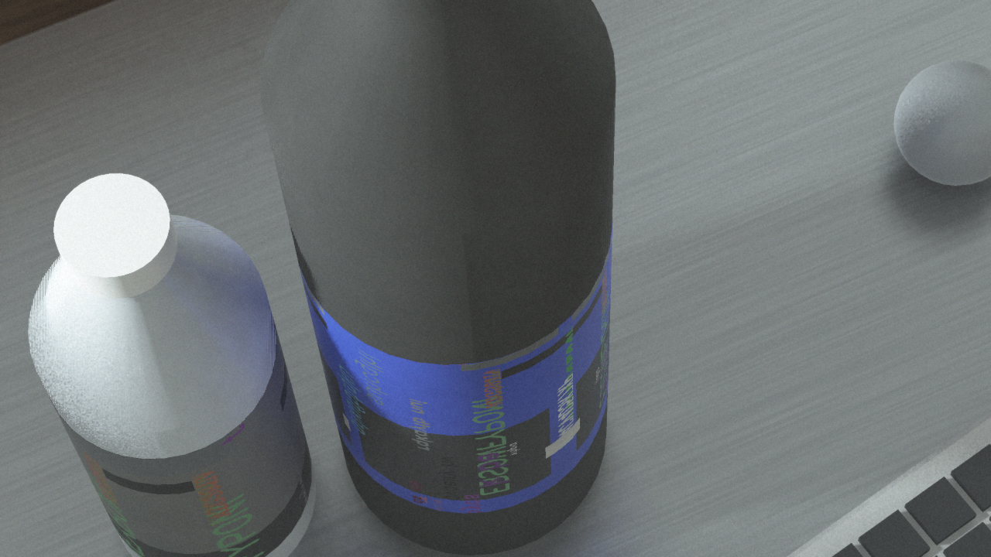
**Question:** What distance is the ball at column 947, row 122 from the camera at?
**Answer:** ~81.7 cm

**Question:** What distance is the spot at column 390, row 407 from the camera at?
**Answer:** ~69.7 cm

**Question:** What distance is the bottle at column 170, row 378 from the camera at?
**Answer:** ~66.3 cm

